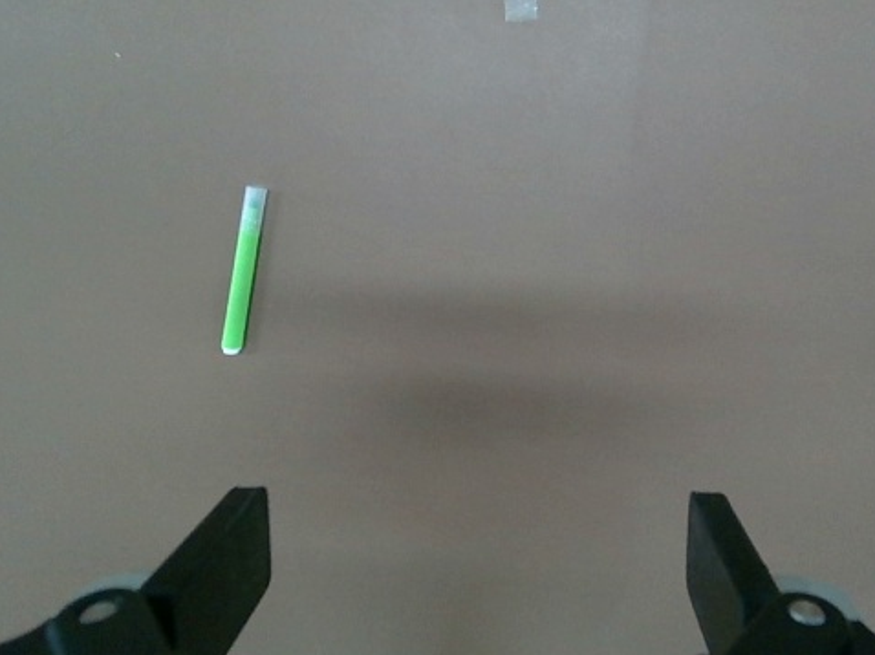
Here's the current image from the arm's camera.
[request] Find the gripper displacement, left-right and up-down in the camera view, that aligns it with the small pale scrap at (522,2). Reply in plain English.
[reply] Slide 1 cm right and 20 cm up.
[request] Along the gripper's pointing direction, how far is the fingertip plane from the small pale scrap at (522,2)? Reply in plain English.
[reply] Around 37 cm to go.
